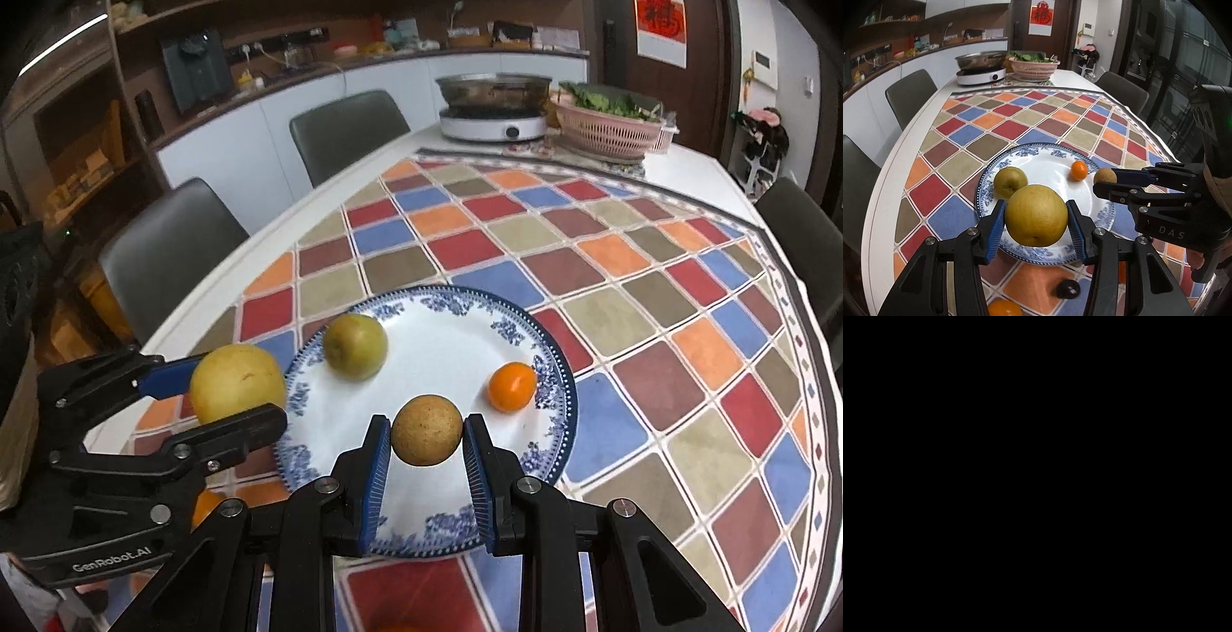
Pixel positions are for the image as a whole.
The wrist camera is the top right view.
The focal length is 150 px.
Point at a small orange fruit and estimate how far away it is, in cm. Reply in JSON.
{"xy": [1079, 171], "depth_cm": 23.9}
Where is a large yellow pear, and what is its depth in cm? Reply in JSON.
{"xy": [1036, 215], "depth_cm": 9.2}
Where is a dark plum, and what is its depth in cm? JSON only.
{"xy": [1068, 288], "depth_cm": 12.0}
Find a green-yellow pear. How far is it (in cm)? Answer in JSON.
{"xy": [1010, 181], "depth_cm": 19.5}
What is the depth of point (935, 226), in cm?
17.4
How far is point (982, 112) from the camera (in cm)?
39.6
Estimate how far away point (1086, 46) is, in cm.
156.6
